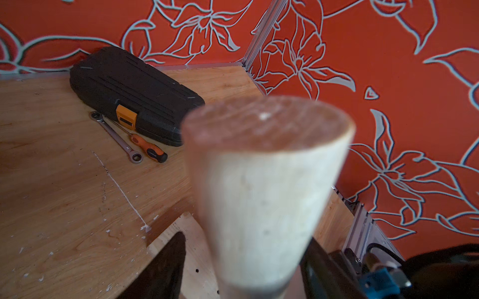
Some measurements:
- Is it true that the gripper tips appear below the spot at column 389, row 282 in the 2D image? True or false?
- False.
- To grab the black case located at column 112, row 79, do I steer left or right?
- The black case located at column 112, row 79? left.
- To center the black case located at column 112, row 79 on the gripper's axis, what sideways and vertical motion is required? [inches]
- Go 10.4 in left and 1.8 in up.
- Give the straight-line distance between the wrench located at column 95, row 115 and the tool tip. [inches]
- Around 16.5 in, I'd say.
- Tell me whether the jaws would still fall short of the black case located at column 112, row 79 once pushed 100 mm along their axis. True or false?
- True.
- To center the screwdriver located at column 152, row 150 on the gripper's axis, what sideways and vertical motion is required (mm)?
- Move 190 mm left and 81 mm down.
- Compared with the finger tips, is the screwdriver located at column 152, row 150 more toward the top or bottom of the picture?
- The screwdriver located at column 152, row 150 is closer to the top edge than the finger tips.
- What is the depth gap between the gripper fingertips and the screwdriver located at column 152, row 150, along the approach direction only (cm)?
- Roughly 24.9 cm ahead of the tips.
